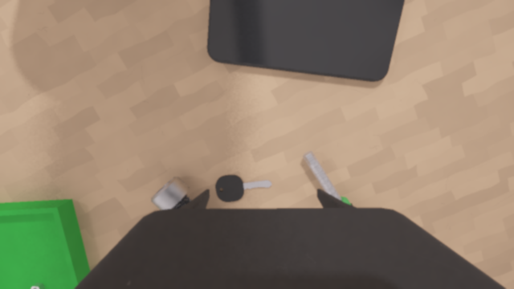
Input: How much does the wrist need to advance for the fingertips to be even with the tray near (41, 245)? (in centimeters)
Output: 5.4
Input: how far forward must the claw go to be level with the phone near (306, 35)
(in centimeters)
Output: 3.8
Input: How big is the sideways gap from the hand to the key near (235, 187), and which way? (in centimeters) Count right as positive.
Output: -2.5
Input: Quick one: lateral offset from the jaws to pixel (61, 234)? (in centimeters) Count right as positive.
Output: -18.8
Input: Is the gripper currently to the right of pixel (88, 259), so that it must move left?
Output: yes
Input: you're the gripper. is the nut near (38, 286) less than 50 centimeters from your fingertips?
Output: yes
